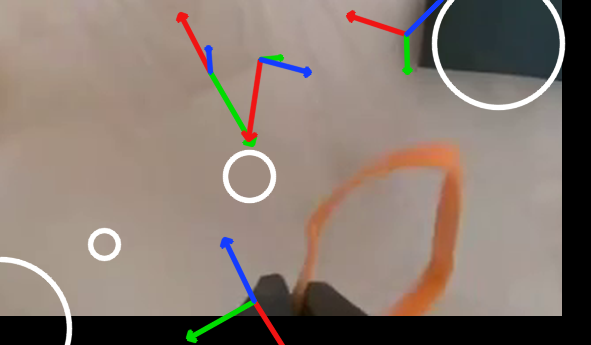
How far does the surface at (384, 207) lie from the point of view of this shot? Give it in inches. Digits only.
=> 6.3
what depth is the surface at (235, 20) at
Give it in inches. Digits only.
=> 5.7
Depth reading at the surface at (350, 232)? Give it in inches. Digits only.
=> 6.3
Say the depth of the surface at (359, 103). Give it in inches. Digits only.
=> 6.0
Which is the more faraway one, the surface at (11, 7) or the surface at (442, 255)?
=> surface at (442, 255)
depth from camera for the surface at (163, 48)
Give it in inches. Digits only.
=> 5.6
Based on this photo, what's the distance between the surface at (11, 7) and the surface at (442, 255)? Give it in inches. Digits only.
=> 5.1
